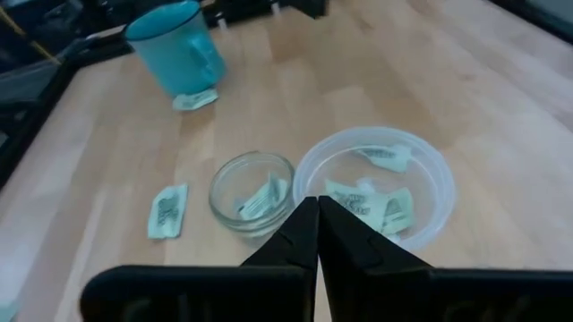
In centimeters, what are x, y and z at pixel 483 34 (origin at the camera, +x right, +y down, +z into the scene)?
(25.4, -17.0, 37.6)

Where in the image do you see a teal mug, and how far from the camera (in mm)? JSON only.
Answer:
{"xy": [177, 52], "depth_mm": 364}

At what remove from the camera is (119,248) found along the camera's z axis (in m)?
0.27

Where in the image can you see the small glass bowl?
(253, 182)

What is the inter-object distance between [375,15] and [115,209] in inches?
18.22

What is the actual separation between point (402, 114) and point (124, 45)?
0.54 m

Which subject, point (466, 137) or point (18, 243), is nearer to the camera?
point (466, 137)

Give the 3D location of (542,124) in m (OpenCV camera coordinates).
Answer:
(0.235, -0.036, 0.266)

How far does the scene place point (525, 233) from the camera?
0.681 feet

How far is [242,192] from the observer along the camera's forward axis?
0.934 ft

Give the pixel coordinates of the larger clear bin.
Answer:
(374, 182)

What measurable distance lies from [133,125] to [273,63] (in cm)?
21.9

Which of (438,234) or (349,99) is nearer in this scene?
(438,234)

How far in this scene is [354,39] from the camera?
0.43 m

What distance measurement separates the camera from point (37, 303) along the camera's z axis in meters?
0.25

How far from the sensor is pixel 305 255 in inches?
2.54

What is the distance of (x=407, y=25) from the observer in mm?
427

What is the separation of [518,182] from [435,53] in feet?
0.68

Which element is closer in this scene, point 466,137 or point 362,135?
point 362,135

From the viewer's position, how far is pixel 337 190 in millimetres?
247
